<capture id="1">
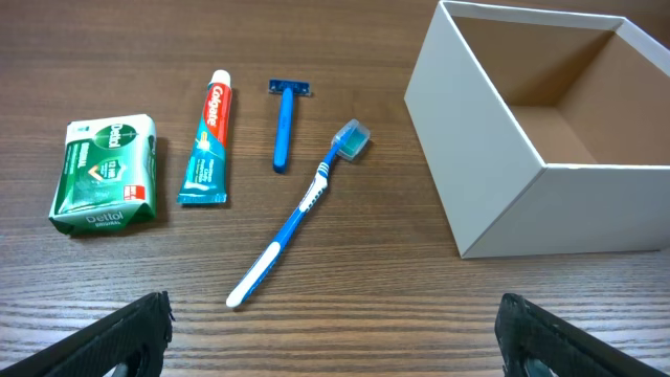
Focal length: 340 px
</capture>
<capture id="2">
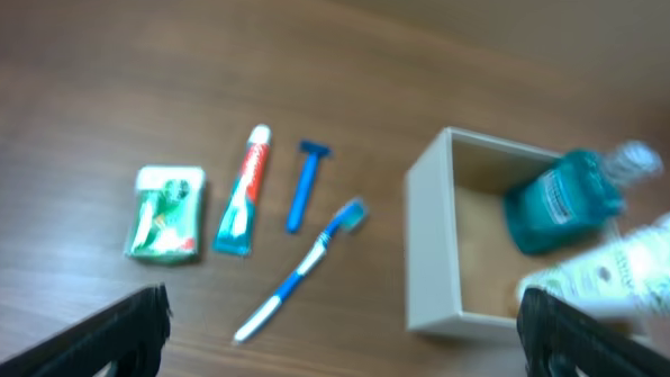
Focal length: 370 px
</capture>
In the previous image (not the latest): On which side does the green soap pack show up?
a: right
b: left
b
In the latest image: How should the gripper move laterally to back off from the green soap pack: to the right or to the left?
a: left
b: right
b
